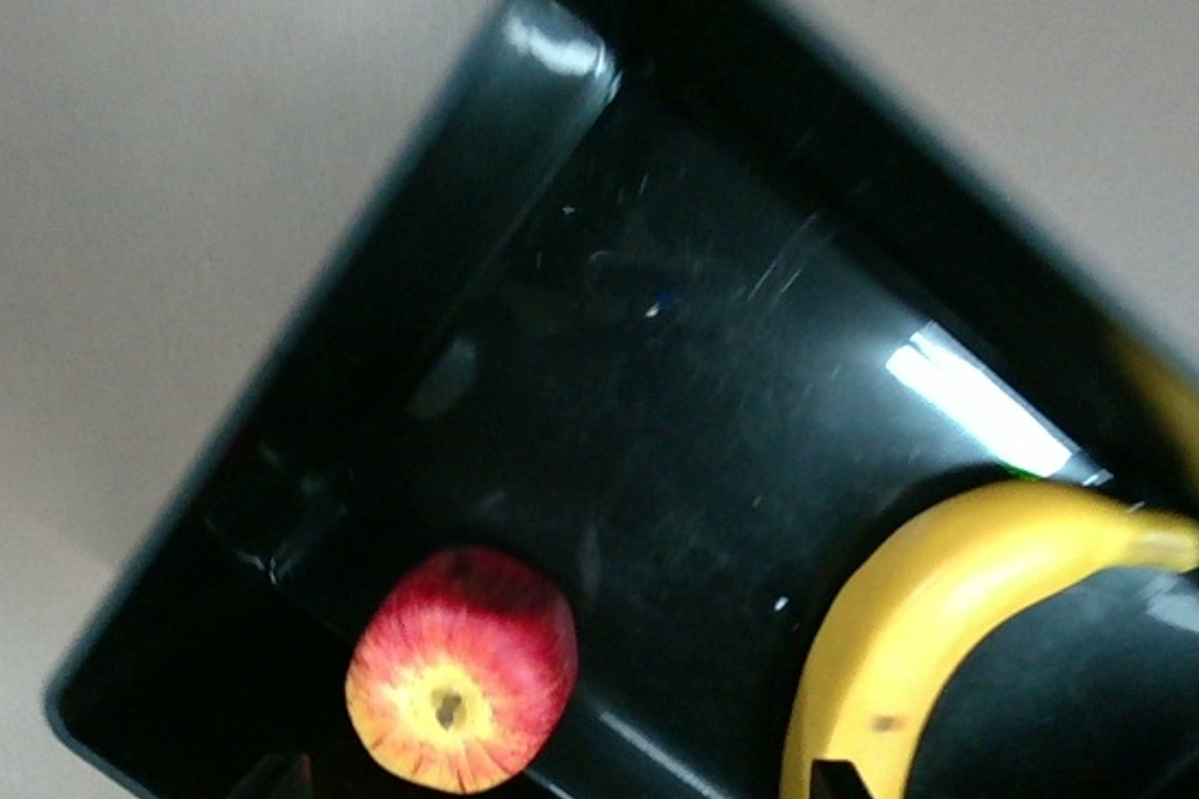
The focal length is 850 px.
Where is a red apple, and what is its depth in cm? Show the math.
Position in the image: (462, 668)
Endpoints: (399, 775), (529, 568)
Apparent size = sqrt((529 - 399)^2 + (775 - 568)^2) = 244 px
Physical size ≈ 7.2 cm
Depth = focal length * physical size / apparent size = 850 * 7.2 / 244 = 25.1 cm
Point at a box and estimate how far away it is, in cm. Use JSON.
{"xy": [563, 241], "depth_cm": 26.9}
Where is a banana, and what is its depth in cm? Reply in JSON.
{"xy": [933, 655], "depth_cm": 25.1}
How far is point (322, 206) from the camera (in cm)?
27.5
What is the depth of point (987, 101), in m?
0.252
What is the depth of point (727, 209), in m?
0.263
